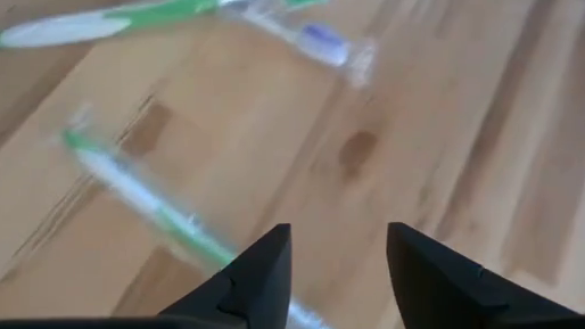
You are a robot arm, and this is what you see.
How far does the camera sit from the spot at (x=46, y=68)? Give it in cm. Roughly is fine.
19 centimeters

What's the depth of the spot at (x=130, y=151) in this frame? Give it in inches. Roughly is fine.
8 inches

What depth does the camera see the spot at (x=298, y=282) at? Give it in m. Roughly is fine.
0.19 meters

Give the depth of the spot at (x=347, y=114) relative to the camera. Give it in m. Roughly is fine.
0.22 meters

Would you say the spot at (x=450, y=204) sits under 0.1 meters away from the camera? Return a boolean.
False

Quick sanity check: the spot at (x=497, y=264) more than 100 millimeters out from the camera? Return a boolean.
True

